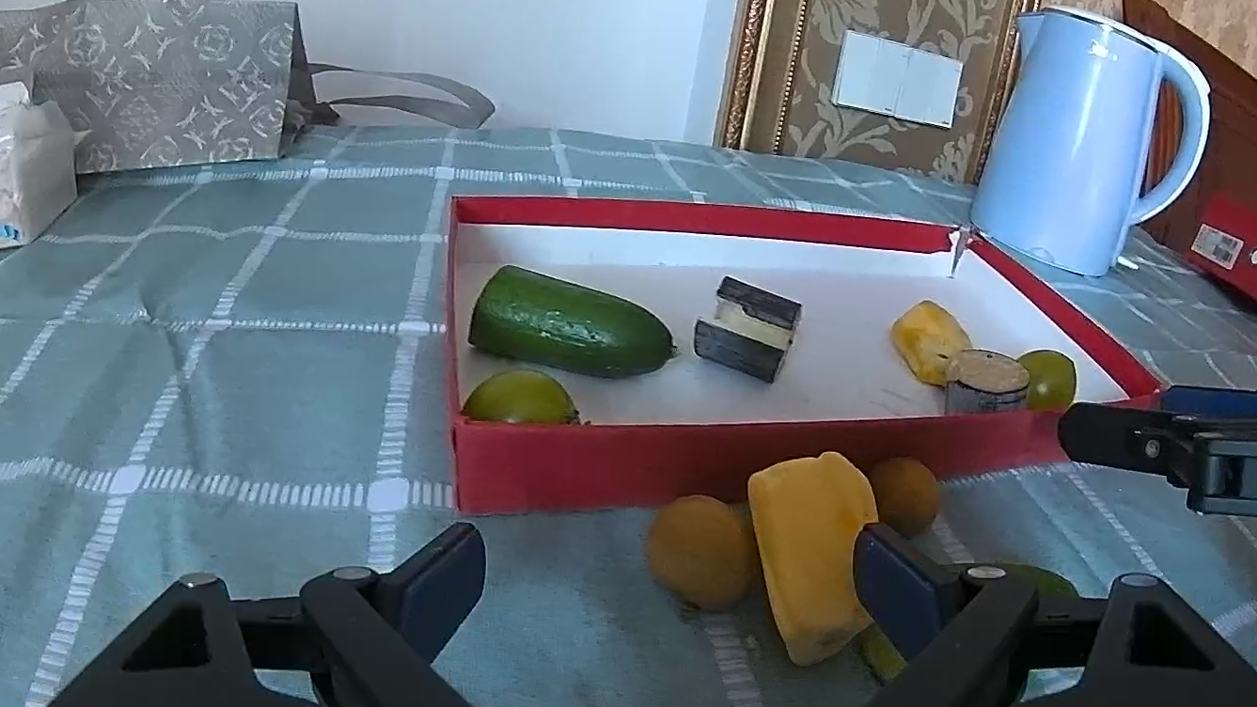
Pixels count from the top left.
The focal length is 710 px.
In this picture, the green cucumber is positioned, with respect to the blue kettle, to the left.
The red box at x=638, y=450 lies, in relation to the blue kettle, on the left side of it in the image.
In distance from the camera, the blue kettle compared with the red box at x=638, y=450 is farther.
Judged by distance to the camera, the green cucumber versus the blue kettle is closer.
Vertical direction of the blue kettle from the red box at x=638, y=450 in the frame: up
